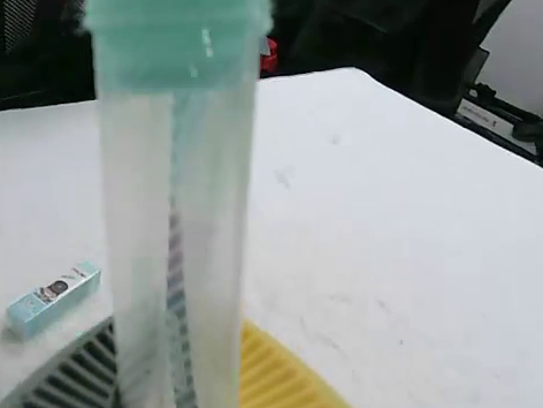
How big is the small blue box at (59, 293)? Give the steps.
Physical size ~ 6.0 cm
Opposite edges: (10, 327), (98, 268)
Size in pixels = sqrt((98 - 10)**2 + (327 - 268)**2) = 106 px
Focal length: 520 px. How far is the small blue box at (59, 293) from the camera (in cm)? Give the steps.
Depth = focal length * physical size / size in pixels = 520 * 6.0 / 106 = 29.4 cm
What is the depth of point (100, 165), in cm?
44.8
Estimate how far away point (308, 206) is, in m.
0.439
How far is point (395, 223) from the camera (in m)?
0.437
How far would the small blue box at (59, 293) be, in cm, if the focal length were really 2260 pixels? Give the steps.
Depth = focal length * physical size / size in pixels = 2260 * 6.0 / 106 = 127.9 cm
